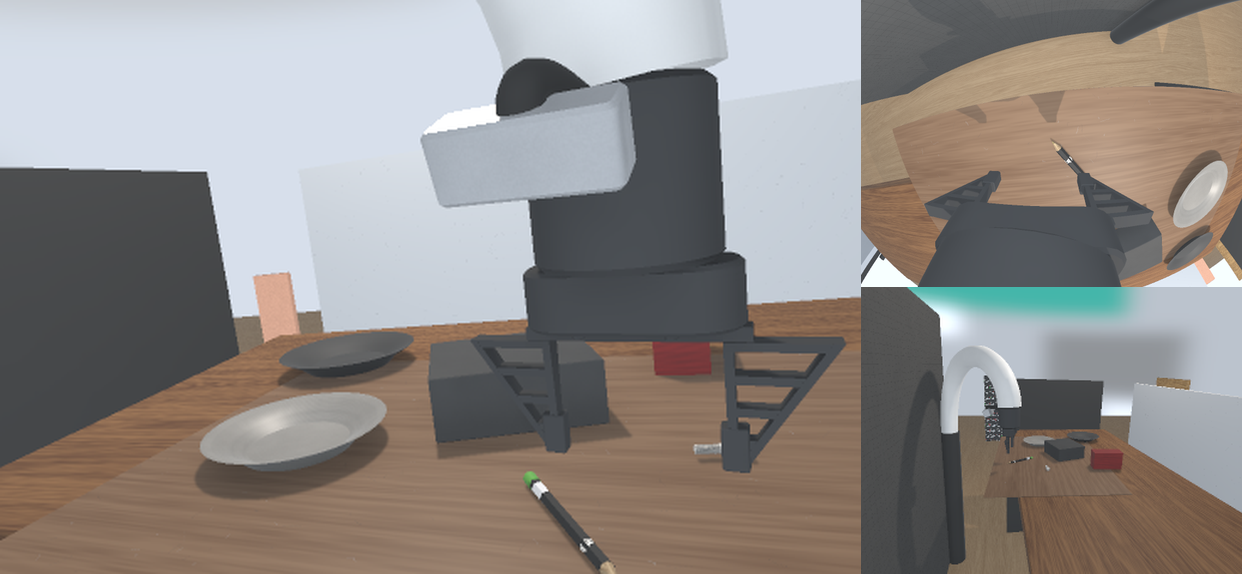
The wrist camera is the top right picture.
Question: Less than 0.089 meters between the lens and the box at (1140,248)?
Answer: no

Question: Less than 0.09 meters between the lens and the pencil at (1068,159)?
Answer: no

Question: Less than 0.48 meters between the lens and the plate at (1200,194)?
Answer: yes

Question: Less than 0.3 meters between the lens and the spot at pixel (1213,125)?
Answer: yes

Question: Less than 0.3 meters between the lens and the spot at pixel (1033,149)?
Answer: yes

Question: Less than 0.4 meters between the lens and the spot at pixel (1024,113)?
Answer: yes

